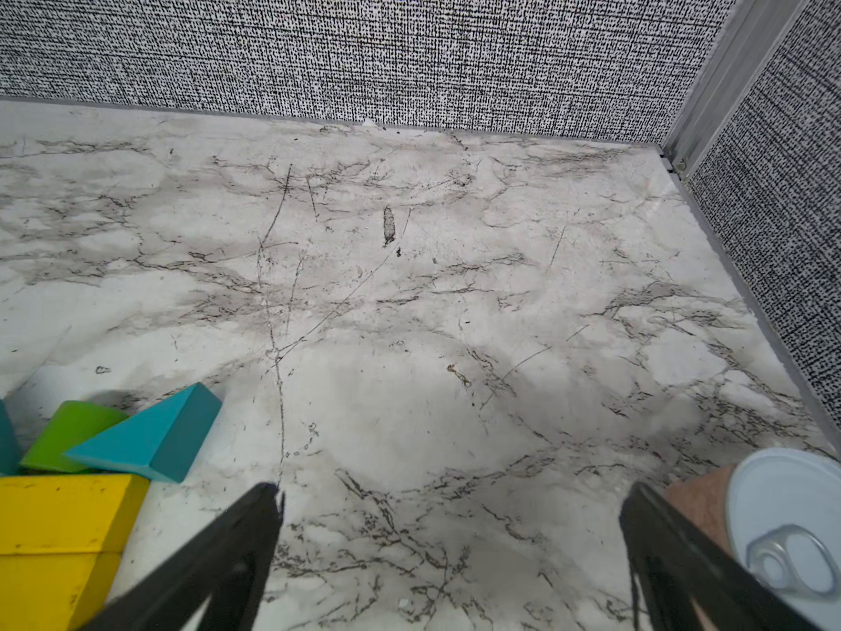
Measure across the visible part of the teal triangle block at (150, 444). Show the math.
Actual size ≈ 3.5 cm
Opposite edges: (135, 415), (170, 481)
Apparent size = √((170 - 135)² + (481 - 415)²) = 75 px
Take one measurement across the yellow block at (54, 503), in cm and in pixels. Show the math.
Actual size ≈ 3.4 cm
Opposite edges: (54, 475), (55, 553)
Apparent size = √((55 - 54)² + (553 - 475)²) = 78 px
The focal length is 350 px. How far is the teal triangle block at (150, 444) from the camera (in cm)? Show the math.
Depth = focal length · actual size / apparent size = 350 · 3.5 / 75 = 16.3 cm
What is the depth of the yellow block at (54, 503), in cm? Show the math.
Depth = focal length · actual size / apparent size = 350 · 3.4 / 78 = 15.3 cm
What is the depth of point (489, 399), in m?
0.220
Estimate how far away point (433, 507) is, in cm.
18.4
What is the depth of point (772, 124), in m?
0.329
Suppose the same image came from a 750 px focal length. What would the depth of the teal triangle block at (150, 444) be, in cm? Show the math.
Depth = focal length · actual size / apparent size = 750 · 3.5 / 75 = 35.0 cm
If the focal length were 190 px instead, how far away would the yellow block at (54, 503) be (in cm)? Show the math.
Depth = focal length · actual size / apparent size = 190 · 3.4 / 78 = 8.3 cm
